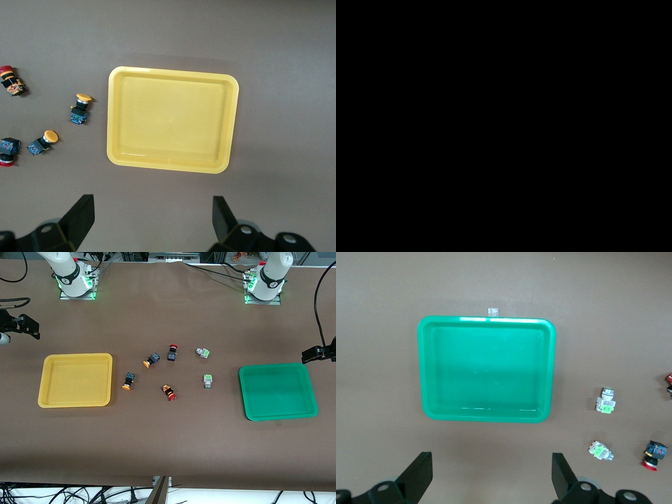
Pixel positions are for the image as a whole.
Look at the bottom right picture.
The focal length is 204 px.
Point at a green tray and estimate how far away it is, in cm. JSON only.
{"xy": [488, 371], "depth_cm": 53.6}
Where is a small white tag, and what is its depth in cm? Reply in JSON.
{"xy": [492, 311], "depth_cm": 50.2}
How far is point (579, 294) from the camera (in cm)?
49.1
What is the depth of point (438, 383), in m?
0.546
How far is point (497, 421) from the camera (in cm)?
56.9
